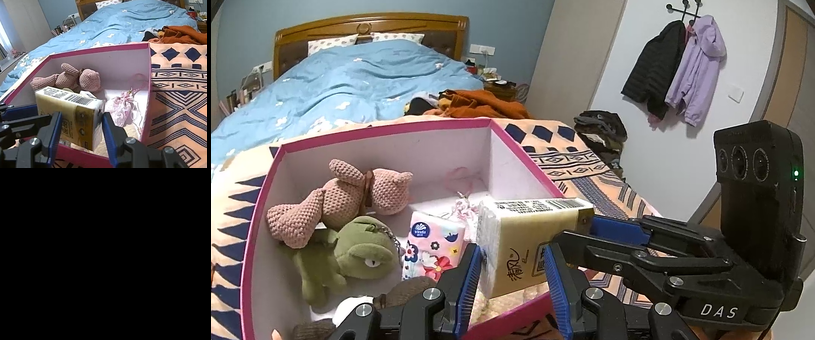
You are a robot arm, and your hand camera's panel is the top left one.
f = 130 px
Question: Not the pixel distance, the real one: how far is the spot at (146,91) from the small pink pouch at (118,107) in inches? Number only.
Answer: 3.6

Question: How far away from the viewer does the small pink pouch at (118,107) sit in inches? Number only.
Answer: 10.0

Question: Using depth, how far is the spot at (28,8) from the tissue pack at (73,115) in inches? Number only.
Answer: 114.5

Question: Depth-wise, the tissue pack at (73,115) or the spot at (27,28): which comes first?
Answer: tissue pack at (73,115)

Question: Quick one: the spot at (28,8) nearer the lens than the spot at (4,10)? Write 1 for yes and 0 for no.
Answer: 0

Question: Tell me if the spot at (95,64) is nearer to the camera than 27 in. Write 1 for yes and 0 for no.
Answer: 1

